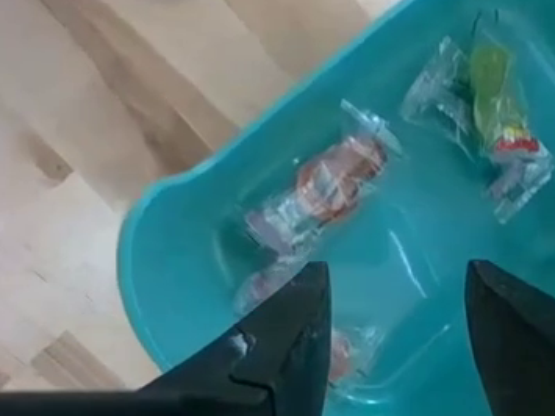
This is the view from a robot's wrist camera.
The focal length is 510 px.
Q1. Between the teal bin at column 493, row 205 and the surface at column 239, row 335, which is further from where the shot was taken?
A1. teal bin at column 493, row 205

Q2. Depth estimate for the surface at column 119, row 330, please. Measure in centimeters. No need to be exact. Digits only.
A2. 21

Q3. If I drew a straight line from the teal bin at column 493, row 205 to the surface at column 239, row 335, how long would it be (centimeters)? No need to be exact. Digits only.
A3. 18

Q4. What's the camera depth reading for the surface at column 430, row 63 (centimeters)? No need to be exact. Digits only.
A4. 21

